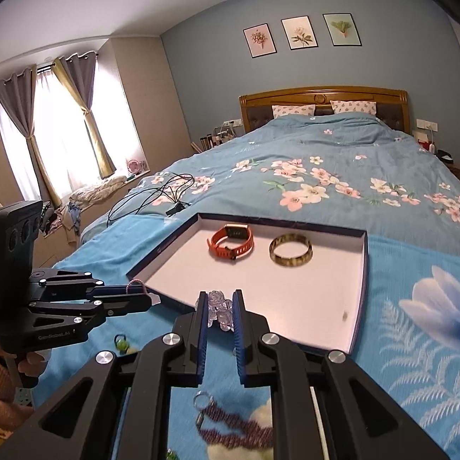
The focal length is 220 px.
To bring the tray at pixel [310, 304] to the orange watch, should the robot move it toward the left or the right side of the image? left
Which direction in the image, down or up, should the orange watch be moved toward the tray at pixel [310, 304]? down
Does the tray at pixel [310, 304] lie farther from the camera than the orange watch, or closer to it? closer
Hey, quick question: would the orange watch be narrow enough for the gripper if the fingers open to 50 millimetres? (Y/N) N
